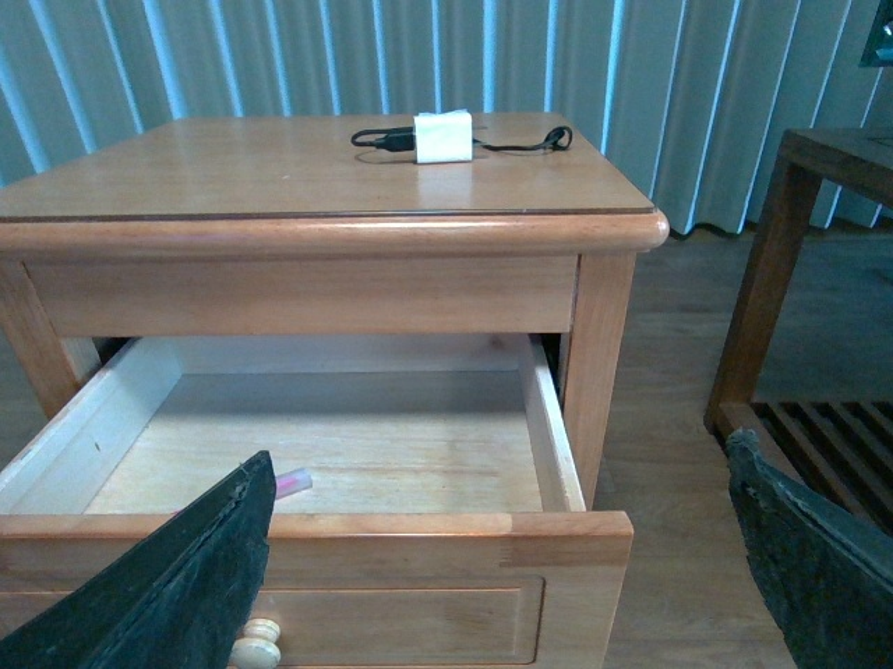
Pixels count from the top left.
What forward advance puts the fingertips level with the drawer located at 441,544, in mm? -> Only counting the approach direction, the drawer located at 441,544 is forward of the fingertip plane by 97 millimetres.
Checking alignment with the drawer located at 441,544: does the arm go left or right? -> Relative to my fingers, the drawer located at 441,544 is on my left.
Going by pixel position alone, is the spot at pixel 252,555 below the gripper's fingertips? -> Yes.
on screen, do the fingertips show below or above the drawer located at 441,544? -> The fingertips appear above the drawer located at 441,544 in the shot.
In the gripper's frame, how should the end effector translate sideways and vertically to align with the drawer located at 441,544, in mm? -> To center the drawer located at 441,544 on the tool axis, the gripper moves 11 millimetres to the left and 137 millimetres down.
